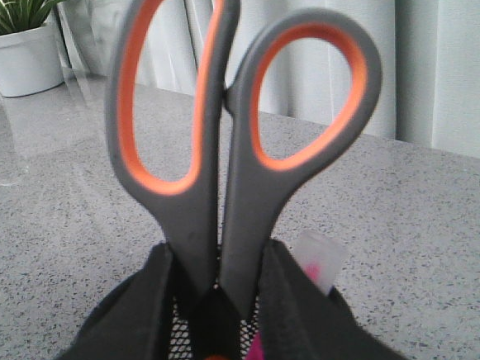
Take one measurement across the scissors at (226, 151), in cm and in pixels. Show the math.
True size ~ 6.2 cm
Edge pixels: (106, 110), (307, 179)
Apparent size = sqrt((307 - 106)**2 + (179 - 110)**2) = 213 px
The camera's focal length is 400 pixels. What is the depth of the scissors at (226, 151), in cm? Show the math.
Distance from the camera = focal length * true size / apparent size = 400 * 6.2 / 213 = 11.6 cm
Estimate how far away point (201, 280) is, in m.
0.11
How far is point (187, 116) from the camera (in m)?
0.61
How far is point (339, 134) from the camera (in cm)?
12.1
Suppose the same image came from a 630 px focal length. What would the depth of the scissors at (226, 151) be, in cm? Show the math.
Distance from the camera = focal length * true size / apparent size = 630 * 6.2 / 213 = 18.3 cm
